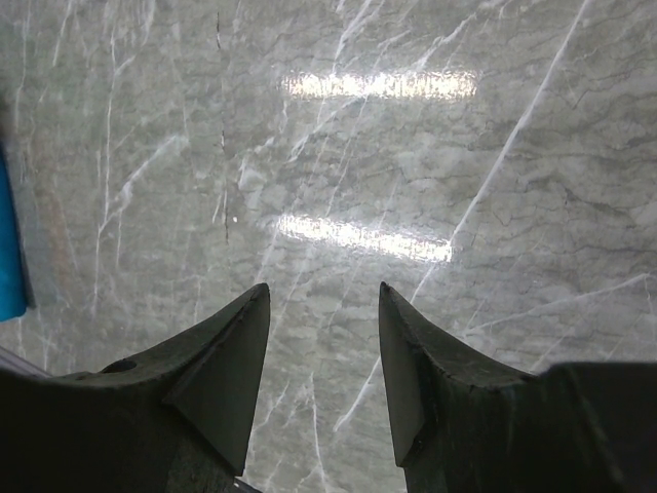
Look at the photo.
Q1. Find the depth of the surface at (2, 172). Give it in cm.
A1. 43 cm.

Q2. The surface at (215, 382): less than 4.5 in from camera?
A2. Yes.

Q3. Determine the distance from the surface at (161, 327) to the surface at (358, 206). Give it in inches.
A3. 9 in.

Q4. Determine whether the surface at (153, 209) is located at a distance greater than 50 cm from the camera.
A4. No.

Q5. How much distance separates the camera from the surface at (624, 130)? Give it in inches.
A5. 7 in.

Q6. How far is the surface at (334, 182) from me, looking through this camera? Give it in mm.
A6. 250 mm.

